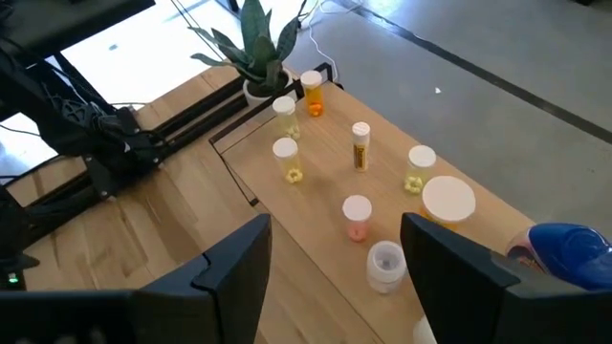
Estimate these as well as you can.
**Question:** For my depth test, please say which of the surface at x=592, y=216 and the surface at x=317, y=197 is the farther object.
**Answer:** the surface at x=592, y=216

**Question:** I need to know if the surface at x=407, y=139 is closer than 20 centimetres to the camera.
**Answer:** no

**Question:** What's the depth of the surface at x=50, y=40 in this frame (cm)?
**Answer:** about 70.1 centimetres

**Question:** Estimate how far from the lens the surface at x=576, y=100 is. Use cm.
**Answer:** about 161.6 centimetres

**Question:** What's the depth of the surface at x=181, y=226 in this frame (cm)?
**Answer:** about 53.4 centimetres

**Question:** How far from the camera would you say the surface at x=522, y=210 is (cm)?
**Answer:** about 133.1 centimetres

